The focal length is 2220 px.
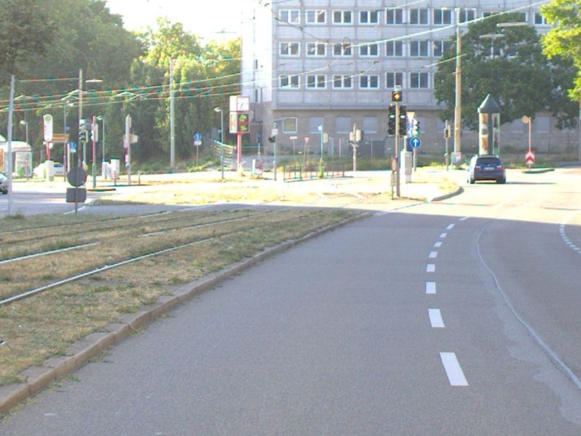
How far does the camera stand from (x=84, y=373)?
15755 millimetres

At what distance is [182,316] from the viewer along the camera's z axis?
72.2 feet

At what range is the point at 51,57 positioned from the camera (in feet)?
189

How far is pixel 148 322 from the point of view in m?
19.8

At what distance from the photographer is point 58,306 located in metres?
21.0

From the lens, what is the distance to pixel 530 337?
67.5 feet

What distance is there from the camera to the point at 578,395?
15037 mm

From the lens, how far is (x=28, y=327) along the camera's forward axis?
18.3m

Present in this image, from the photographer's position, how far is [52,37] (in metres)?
56.7
